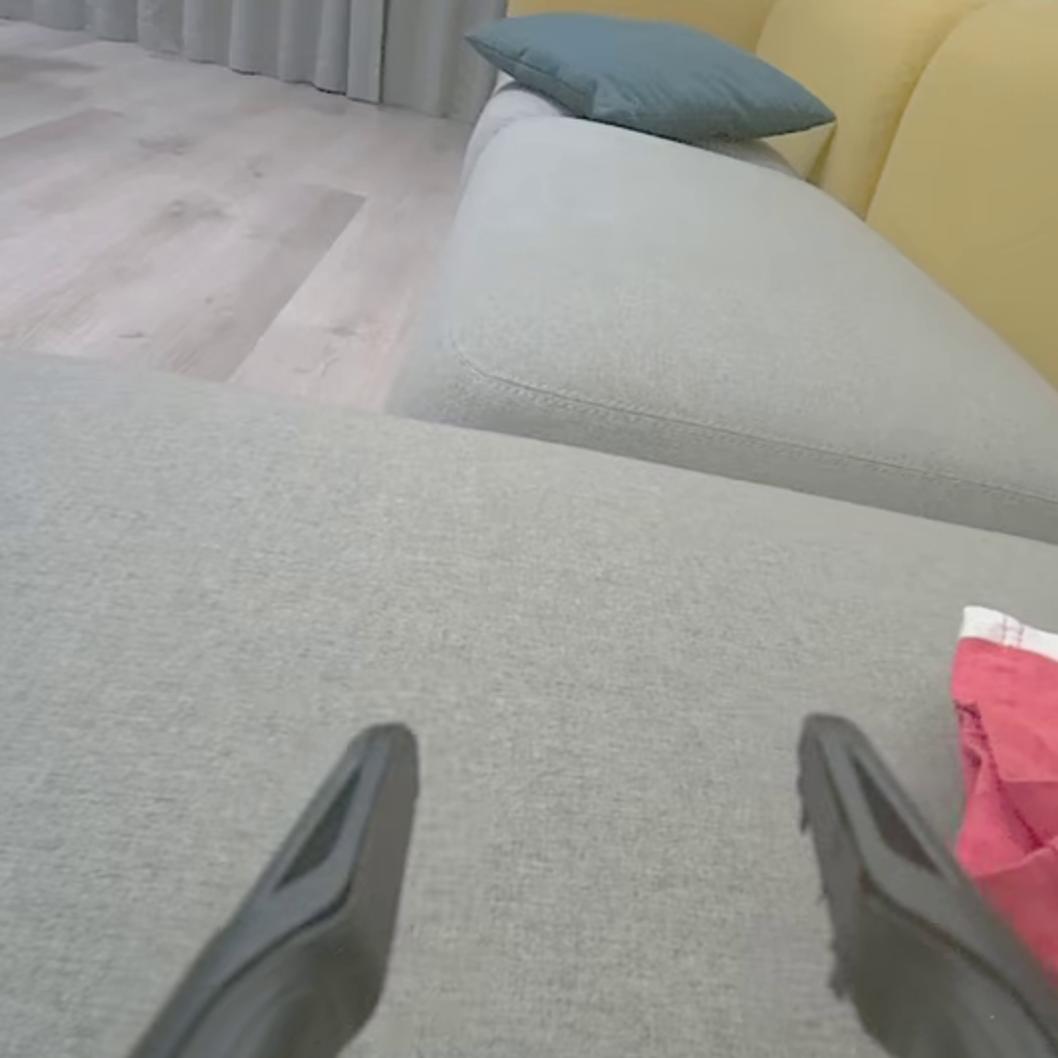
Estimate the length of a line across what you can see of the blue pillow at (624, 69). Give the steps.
Actual span ≈ 64.8 cm
Endpoints: (472, 33), (835, 120)
Apparent span = √((835 - 472)² + (120 - 33)²) = 373 px
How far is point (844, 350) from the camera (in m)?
0.708
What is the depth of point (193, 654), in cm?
26.3
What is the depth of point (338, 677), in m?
0.266
